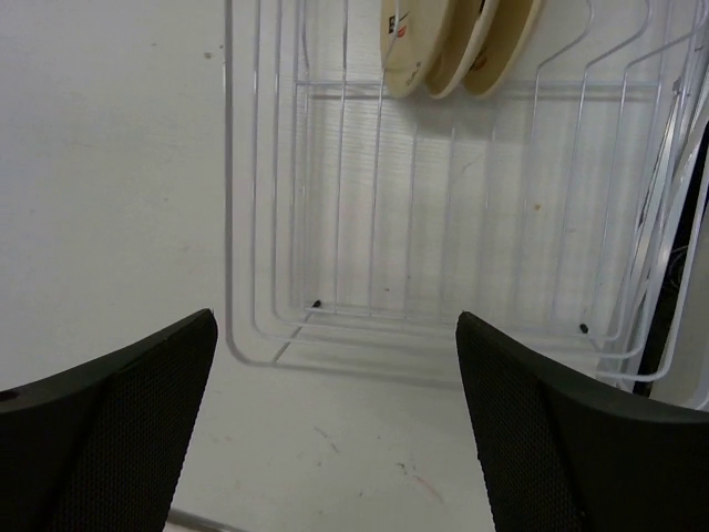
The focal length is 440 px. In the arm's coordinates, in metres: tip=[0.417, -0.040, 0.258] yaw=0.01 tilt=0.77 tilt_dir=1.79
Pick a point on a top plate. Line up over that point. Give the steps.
Top plate: at (424, 19)
Where the gripper would land: (401, 253)
Offset right in the image ≈ 0.020 m
Offset up in the image ≈ 0.160 m
Image right, in the arm's axes = (cos(yaw), sin(yaw)) = (cos(0.01), sin(0.01)) = (1.000, 0.010)
Image up, in the arm's axes = (-sin(yaw), cos(yaw)) = (-0.010, 1.000)
Move = offset right × image right + offset up × image up = 0.020 × (1.000, 0.010) + 0.160 × (-0.010, 1.000) = (0.018, 0.160) m
New position = tip + move = (0.417, -0.040) + (0.018, 0.160) = (0.435, 0.120) m
Length of the move = √(0.018² + 0.160²) = 0.161 m
Lined up before the move (within 0.02 m)? 0.161 ≥ 0.02, so no
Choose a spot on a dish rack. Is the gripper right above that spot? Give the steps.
Dish rack: at (523, 207)
Where the gripper would land: (401, 253)
Offset right in the image ≈ 0.100 m
Offset up in the image ≈ 0.041 m
Image right, in the arm's axes = (cos(yaw), sin(yaw)) = (cos(0.01), sin(0.01)) = (1.000, 0.010)
Image up, in the arm's axes = (-sin(yaw), cos(yaw)) = (-0.010, 1.000)
Move = offset right × image right + offset up × image up = 0.100 × (1.000, 0.010) + 0.041 × (-0.010, 1.000) = (0.100, 0.042) m
New position = tip + move = (0.417, -0.040) + (0.100, 0.042) = (0.517, 0.002) m
Length of the move = √(0.100² + 0.042²) = 0.108 m
Lined up (within 0.02 m)? 0.108 ≥ 0.02, so no
